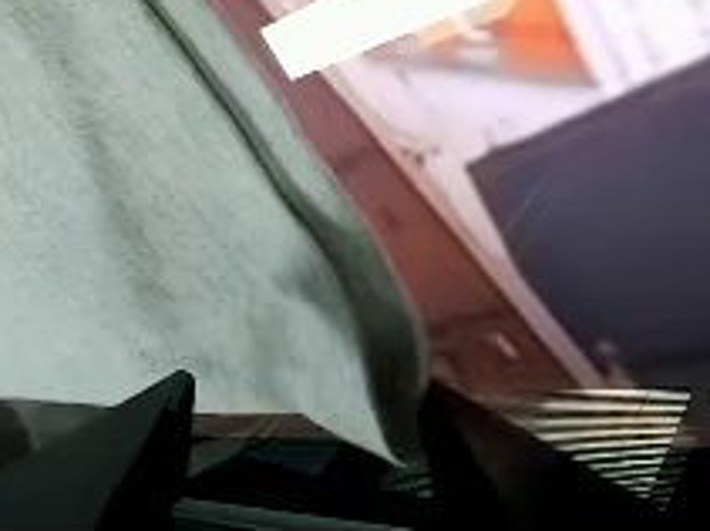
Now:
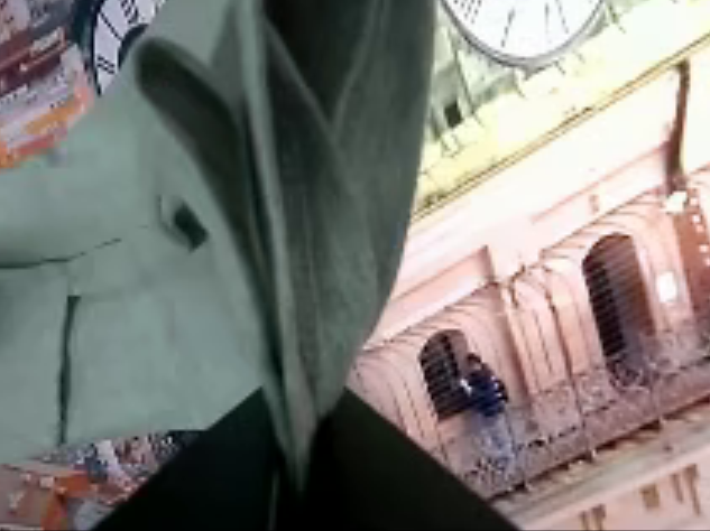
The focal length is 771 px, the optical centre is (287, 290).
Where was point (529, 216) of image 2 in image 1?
out of view
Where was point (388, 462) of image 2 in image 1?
on the gripper
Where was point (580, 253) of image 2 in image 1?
out of view
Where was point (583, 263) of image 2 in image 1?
out of view
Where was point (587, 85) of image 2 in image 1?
out of view
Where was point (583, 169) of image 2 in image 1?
out of view
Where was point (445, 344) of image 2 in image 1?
out of view
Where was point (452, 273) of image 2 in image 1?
out of view
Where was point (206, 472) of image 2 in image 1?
on the gripper
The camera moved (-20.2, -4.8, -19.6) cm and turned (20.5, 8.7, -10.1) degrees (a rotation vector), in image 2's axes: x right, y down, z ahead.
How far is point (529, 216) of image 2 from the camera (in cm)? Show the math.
In image 1: out of view, so can't triangulate
Estimated depth ≈ 36.0 cm
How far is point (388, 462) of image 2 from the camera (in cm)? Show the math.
In image 1: it moves with the camera, so can't triangulate
Estimated depth ≈ 11.9 cm
